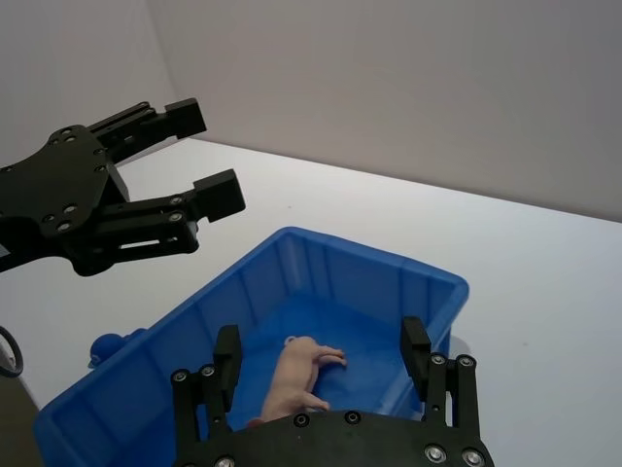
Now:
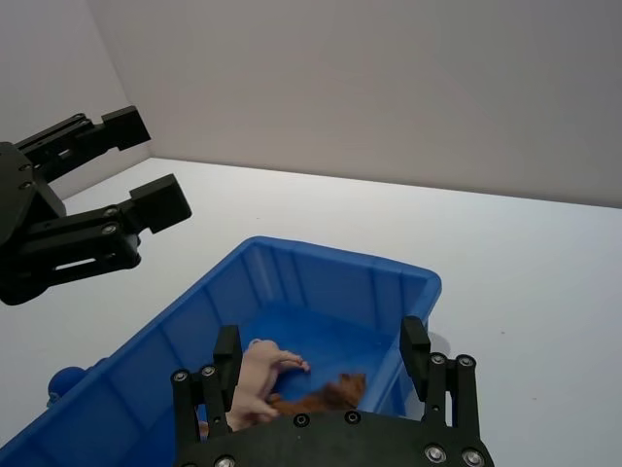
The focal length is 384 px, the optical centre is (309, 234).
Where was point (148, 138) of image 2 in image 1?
[204, 129]
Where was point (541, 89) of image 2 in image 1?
[593, 100]
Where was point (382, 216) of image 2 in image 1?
[414, 216]
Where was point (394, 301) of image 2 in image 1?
[420, 302]
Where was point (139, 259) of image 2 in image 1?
[197, 245]
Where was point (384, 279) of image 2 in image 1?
[413, 280]
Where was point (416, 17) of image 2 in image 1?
[468, 19]
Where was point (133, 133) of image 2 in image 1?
[191, 125]
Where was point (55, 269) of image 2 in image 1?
[121, 247]
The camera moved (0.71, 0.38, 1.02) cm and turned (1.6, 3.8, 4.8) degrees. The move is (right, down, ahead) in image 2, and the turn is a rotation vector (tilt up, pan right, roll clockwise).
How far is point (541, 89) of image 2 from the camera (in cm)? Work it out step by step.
In image 1: (593, 100)
Lens distortion: small
Corrected for the turn = (593, 100) rotated by (-1.6, -3.8, -4.8) degrees = (542, 97)
Shift in y = 97 - 89 = 8 px, too small to triangulate
Depth ~ 38.9 cm
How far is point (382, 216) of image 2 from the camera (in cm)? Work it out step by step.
In image 1: (414, 216)
Lens distortion: small
Corrected for the turn = (414, 216) rotated by (-1.6, -3.8, -4.8) degrees = (386, 219)
Shift in x = 386 - 382 = 4 px, too small to triangulate
Depth ~ 47.7 cm
